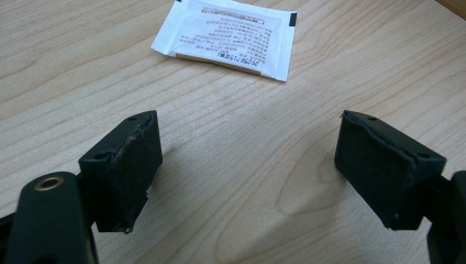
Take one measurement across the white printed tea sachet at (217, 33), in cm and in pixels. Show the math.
Physical size ≈ 7.0 cm
Edges: (162, 24), (291, 47)
Size in the image = √((291 - 162)² + (47 - 24)²) = 131 px
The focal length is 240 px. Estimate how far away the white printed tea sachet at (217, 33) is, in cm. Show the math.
Depth = focal length × physical size / size in the image = 240 × 7.0 / 131 = 12.8 cm
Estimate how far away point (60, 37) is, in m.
0.13
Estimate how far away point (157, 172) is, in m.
0.10
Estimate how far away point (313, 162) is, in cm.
9.9
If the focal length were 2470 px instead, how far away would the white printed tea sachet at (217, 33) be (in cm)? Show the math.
Depth = focal length × physical size / size in the image = 2470 × 7.0 / 131 = 132.0 cm
